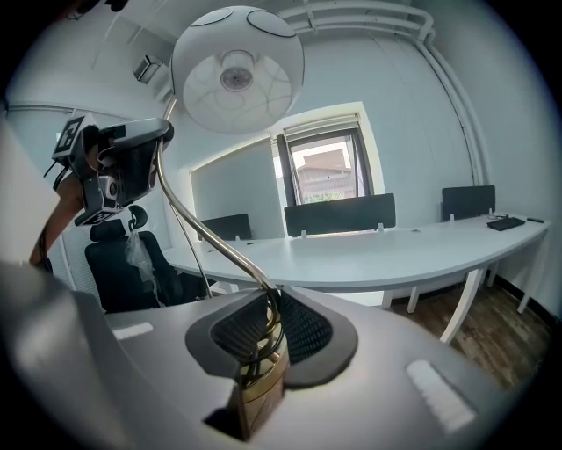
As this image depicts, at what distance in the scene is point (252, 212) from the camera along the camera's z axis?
130.8cm

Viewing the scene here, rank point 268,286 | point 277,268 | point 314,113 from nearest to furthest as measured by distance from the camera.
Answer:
point 268,286, point 277,268, point 314,113

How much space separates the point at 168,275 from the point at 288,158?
140.7 cm

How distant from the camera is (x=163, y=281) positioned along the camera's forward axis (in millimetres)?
693

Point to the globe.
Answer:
[236, 66]

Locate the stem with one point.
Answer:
(219,244)

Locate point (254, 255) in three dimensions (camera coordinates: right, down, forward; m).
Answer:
(-0.158, 0.197, 0.760)

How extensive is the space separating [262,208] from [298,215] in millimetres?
437

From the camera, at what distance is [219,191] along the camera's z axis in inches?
55.53

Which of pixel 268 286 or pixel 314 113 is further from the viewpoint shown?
pixel 314 113

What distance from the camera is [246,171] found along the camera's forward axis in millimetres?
1275

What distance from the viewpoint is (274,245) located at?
0.90 m

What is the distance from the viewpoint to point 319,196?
1.32 m

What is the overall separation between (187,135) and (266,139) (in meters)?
1.11

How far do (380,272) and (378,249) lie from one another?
22.1cm

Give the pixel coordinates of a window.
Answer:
[330, 171]

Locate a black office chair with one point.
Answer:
(115, 263)

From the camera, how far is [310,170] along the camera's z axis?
130.1 cm

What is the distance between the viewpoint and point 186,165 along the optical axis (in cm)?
138.9

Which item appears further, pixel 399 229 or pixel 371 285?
pixel 399 229

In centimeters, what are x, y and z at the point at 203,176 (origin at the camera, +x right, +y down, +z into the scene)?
(-97.2, -57.1, 147.4)
